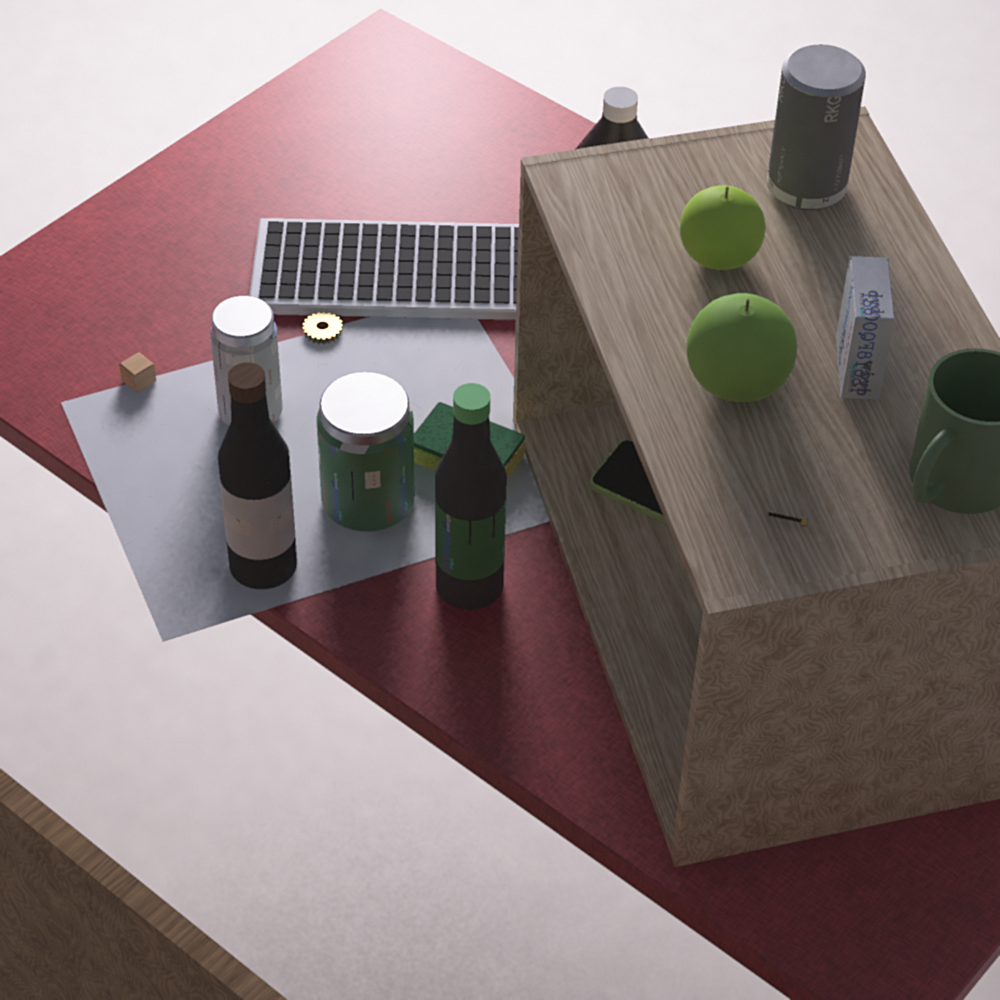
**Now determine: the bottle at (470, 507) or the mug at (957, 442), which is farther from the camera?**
bottle

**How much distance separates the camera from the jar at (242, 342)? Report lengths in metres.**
2.03

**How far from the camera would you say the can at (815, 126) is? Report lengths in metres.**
1.79

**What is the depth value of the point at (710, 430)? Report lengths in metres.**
1.69

